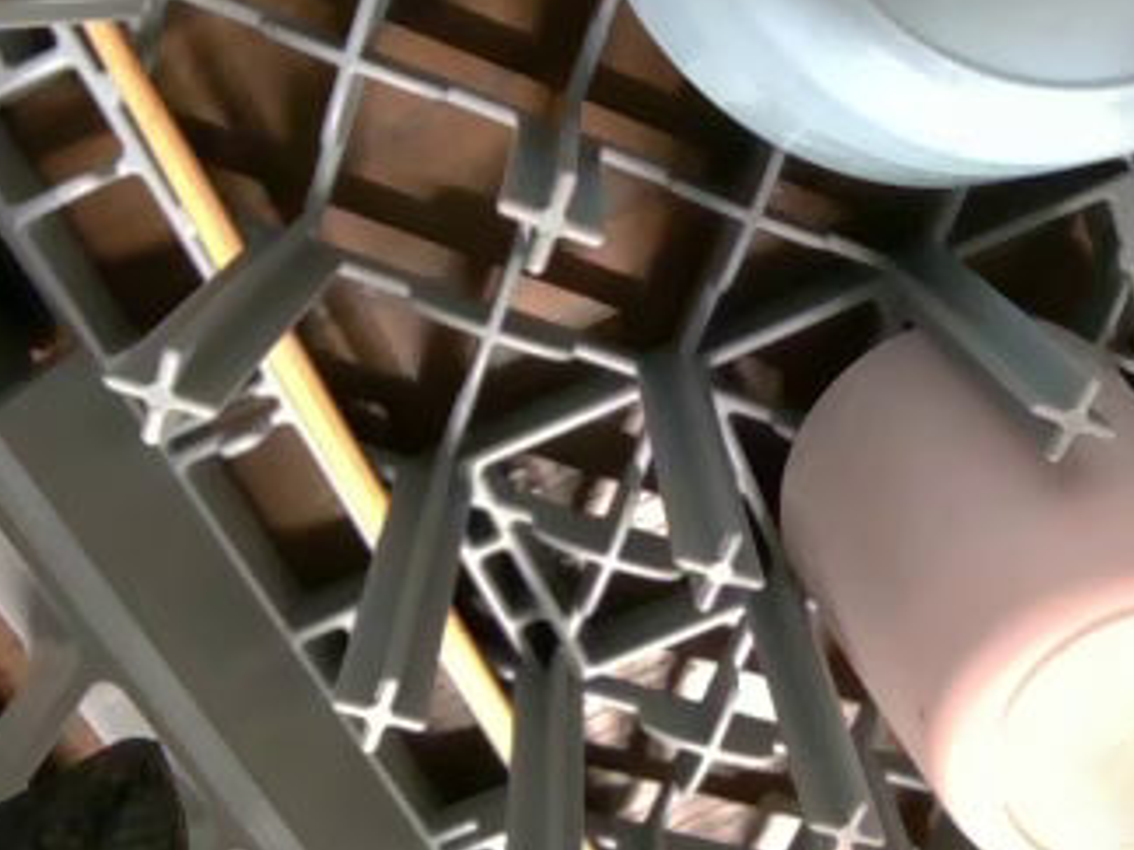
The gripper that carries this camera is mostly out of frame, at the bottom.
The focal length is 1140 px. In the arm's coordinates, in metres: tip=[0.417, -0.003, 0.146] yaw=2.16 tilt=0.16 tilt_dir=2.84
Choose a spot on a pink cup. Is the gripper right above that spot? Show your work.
Pink cup: pixel (1065, 617)
Spot straight below the gripper: (636, 384)
Offset right in the image ≈ 0.052 m
Offset up in the image ≈ -0.008 m
Image right, in the arm's axes = (cos(yaw), sin(yaw)) = (cos(2.16), sin(2.16)) = (-0.556, 0.831)
Image up, in the arm's axes = (-sin(yaw), cos(yaw)) = (-0.831, -0.556)
Move = offset right · image right + offset up · image up = 0.052 · (-0.556, 0.831) + (-0.008) · (-0.831, -0.556) = (-0.022, 0.048) m
Goal = tip + move = (0.417, -0.003) + (-0.022, 0.048) = (0.395, 0.045) m
Length of the move = √((-0.022)² + 0.048²) = 0.053 m
Lined up (within 0.02 m)? 0.053 ≥ 0.02, so no
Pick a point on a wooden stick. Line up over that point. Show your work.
Wooden stick: pixel (351, 473)
Spot straight below the gripper: (636, 384)
Offset right in the image ≈ -0.057 m
Offset up in the image ≈ -0.020 m
Image right, in the arm's axes = (cos(yaw), sin(yaw)) = (cos(2.16), sin(2.16)) = (-0.556, 0.831)
Image up, in the arm's axes = (-sin(yaw), cos(yaw)) = (-0.831, -0.556)
Move = offset right · image right + offset up · image up = -0.057 · (-0.556, 0.831) + (-0.020) · (-0.831, -0.556) = (0.048, -0.036) m
Goal = tip + move = (0.417, -0.003) + (0.048, -0.036) = (0.465, -0.039) m
Length of the move = √(0.048² + (-0.036)²) = 0.060 m
Already lined up (within 0.02 m)? 0.060 ≥ 0.02, so no
